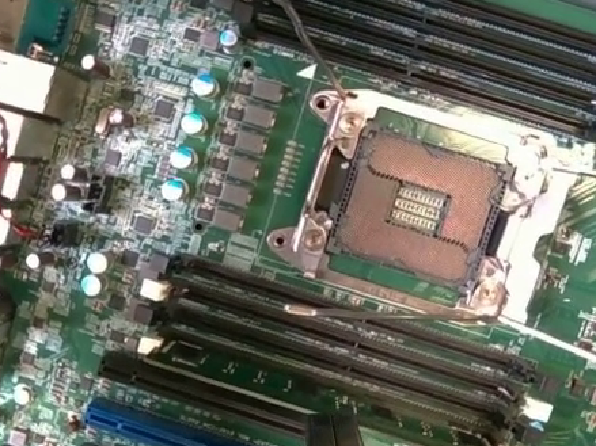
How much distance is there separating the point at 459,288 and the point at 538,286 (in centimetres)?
2.9

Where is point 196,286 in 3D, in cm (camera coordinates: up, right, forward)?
(-2.5, -4.0, 21.0)

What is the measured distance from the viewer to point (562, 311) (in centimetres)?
21.1

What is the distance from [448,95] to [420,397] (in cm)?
11.9

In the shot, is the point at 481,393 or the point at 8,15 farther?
the point at 481,393

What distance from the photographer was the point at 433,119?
0.209 metres

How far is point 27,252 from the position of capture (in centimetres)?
21.4

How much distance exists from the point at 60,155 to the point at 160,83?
5.0cm

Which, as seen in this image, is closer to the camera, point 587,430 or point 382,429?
point 382,429

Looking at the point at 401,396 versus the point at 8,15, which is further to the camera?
the point at 401,396

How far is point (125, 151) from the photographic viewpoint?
21.2cm

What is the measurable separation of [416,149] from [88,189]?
127 mm

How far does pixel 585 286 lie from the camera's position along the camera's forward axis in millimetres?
210

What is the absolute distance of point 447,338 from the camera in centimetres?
20.9

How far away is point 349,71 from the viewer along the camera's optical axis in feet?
0.682

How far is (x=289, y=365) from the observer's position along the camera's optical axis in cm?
21.2

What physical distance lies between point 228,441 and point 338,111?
13.9cm

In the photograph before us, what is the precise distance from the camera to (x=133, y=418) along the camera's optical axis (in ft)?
0.687

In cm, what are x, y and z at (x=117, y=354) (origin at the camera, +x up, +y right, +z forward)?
(-5.3, -7.2, 21.2)

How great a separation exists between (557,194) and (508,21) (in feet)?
0.222

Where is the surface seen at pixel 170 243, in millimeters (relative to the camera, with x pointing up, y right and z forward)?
(-8, -51, 213)
